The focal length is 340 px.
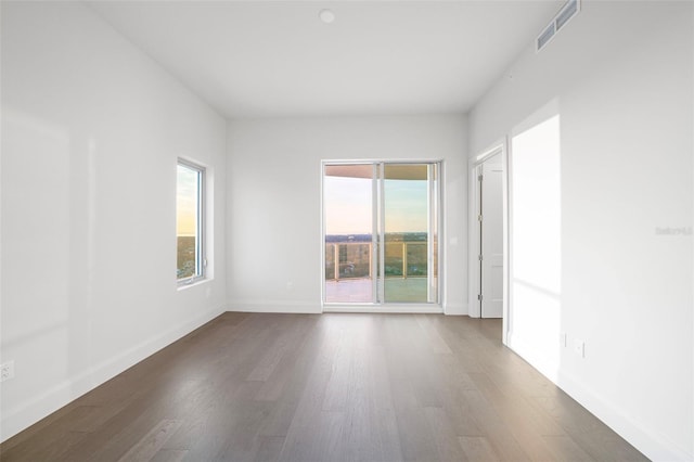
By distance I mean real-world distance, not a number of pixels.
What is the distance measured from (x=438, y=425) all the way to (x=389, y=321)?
2549mm

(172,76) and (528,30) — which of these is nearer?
(528,30)

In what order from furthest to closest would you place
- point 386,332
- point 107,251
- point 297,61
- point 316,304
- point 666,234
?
point 316,304 > point 386,332 > point 297,61 > point 107,251 > point 666,234

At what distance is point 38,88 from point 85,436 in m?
2.19

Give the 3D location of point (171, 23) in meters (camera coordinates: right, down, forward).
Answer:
(-1.44, -1.71, 2.80)

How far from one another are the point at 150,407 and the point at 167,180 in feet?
7.48

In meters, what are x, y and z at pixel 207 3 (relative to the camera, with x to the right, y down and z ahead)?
(-1.05, -1.71, 2.56)

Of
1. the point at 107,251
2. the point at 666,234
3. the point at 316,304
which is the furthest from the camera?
the point at 316,304

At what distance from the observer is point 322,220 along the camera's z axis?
5219 mm

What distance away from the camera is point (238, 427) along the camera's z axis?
6.90 feet

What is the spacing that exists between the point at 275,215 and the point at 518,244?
3.37 metres

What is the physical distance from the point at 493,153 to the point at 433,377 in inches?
112

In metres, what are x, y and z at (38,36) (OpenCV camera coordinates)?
(-1.99, -1.26, 2.19)

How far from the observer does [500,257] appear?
4.81m

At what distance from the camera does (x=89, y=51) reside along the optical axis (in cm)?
262

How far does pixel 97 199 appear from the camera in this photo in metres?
2.67

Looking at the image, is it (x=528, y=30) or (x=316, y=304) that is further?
(x=316, y=304)

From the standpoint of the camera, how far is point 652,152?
1.83 meters

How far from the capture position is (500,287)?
4.85 meters

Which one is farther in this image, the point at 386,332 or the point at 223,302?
the point at 223,302

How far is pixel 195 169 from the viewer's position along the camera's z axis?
4.66 m

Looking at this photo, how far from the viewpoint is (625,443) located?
1.96 meters

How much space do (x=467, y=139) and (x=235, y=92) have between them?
329cm
